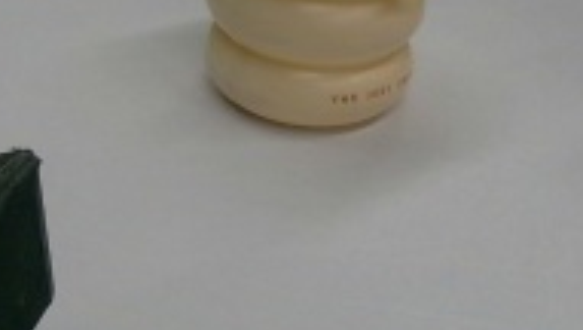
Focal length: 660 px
Input: Roughly how far is pixel (282, 22) from pixel (206, 114) in the actual scene, in centimetres?
Output: 6.3 centimetres
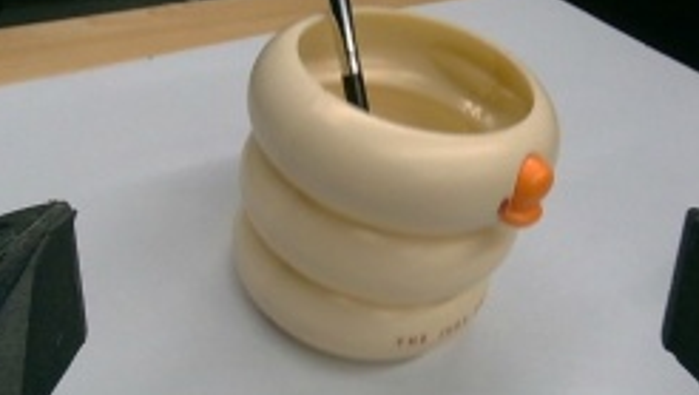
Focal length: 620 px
Input: Roughly how far is pixel (319, 1) from pixel (285, 92) in the actual scene, in centimetres?
Output: 35.7 centimetres
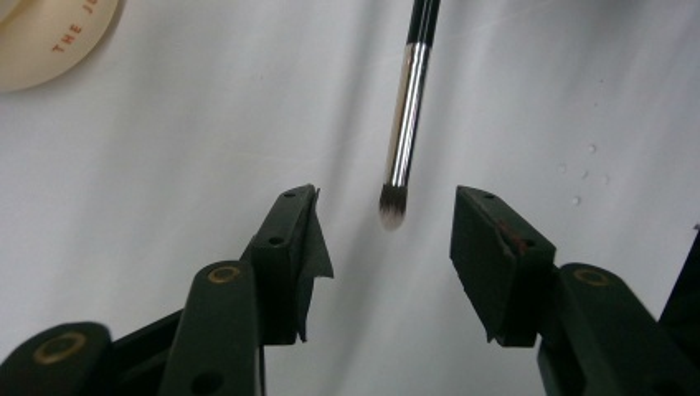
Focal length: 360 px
Input: Roughly how far is pixel (96, 131) from pixel (61, 127) in the actual scene, in centimetres?
Output: 1.4 centimetres
